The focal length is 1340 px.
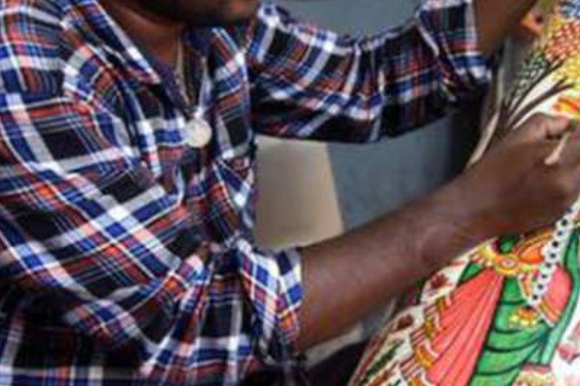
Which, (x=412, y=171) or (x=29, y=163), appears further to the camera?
(x=412, y=171)

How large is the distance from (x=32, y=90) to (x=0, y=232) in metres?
0.12

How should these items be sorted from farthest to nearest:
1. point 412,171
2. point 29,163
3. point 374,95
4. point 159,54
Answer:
1. point 412,171
2. point 374,95
3. point 159,54
4. point 29,163

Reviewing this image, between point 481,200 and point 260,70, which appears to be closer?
point 481,200

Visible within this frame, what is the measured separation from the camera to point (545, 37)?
1379 millimetres

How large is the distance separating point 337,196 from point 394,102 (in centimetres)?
73

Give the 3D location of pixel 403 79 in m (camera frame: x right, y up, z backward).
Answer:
(0.13, 0.13, -1.54)

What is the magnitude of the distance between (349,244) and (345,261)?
0.07 feet

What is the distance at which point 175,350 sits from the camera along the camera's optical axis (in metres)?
1.12

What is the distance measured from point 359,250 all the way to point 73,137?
254 mm

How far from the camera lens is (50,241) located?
1.09 metres

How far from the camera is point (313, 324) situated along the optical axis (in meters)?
1.14

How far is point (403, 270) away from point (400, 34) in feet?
1.57

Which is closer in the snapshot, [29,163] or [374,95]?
[29,163]

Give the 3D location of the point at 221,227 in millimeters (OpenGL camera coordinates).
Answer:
(-67, -34, -1349)

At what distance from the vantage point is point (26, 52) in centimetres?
113

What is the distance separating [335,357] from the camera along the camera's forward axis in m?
1.60

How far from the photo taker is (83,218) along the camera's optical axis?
3.54 ft

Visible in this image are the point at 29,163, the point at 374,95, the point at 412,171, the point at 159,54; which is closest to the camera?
the point at 29,163

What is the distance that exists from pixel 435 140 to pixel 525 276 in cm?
144

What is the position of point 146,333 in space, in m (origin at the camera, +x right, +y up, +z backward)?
(-0.12, -0.11, -1.11)

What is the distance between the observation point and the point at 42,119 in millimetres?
1093

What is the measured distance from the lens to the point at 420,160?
99.6 inches
